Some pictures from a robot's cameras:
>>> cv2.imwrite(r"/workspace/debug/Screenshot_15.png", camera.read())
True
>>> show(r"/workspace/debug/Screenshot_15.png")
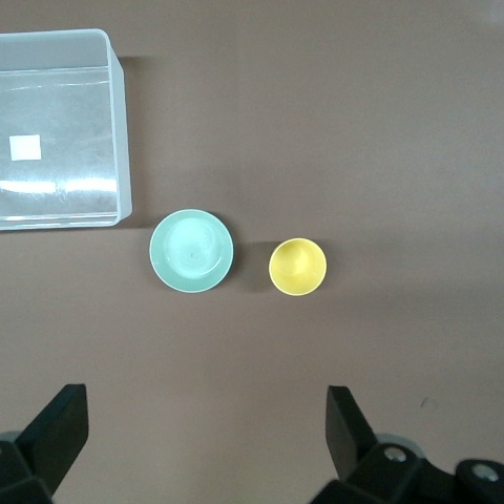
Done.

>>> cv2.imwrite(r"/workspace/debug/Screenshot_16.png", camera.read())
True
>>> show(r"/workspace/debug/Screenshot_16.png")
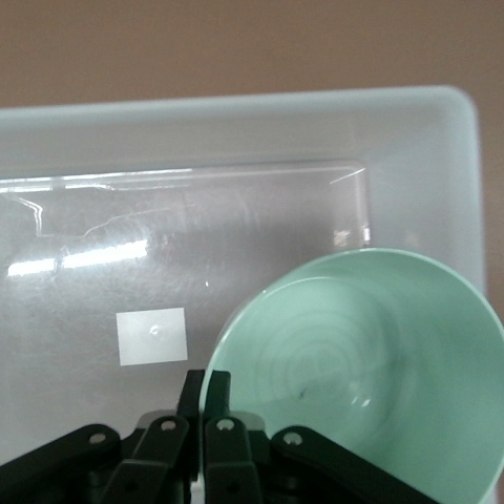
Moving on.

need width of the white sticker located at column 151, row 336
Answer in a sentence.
The physical width of the white sticker located at column 151, row 336 comes out to 4.6 centimeters.
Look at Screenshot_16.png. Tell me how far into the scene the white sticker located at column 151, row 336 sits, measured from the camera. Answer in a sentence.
The camera sees the white sticker located at column 151, row 336 at a depth of 27.8 centimeters.
